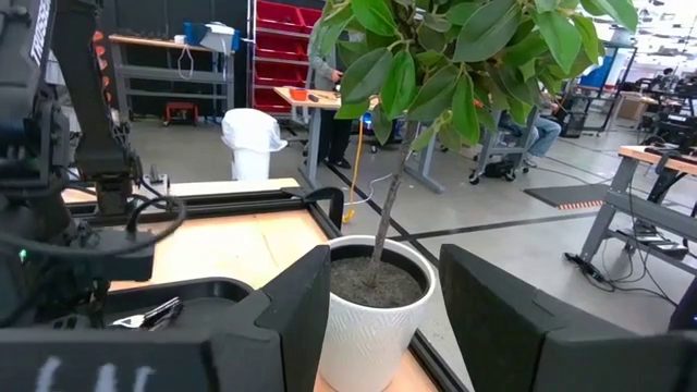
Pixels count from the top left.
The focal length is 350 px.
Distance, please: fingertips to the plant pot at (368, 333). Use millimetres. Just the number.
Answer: 235
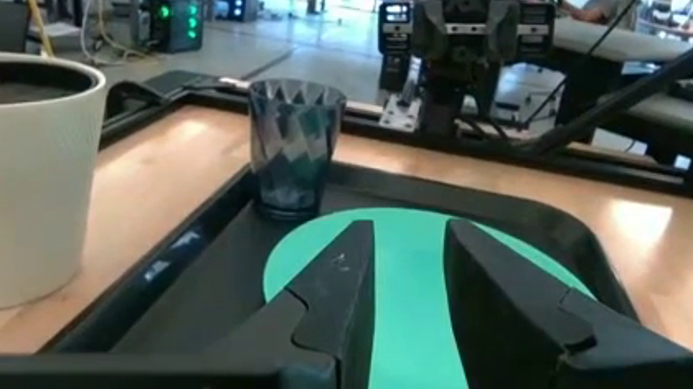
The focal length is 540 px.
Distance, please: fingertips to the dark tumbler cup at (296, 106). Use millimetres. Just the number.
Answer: 354
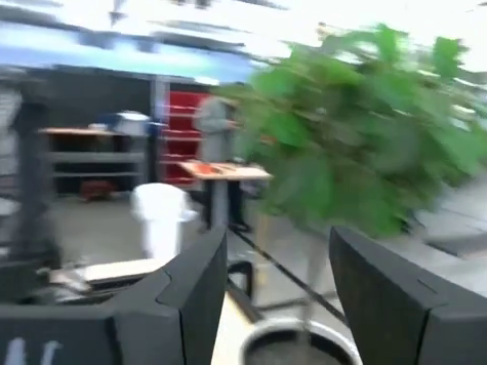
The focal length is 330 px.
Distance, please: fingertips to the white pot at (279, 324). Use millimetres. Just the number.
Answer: 321
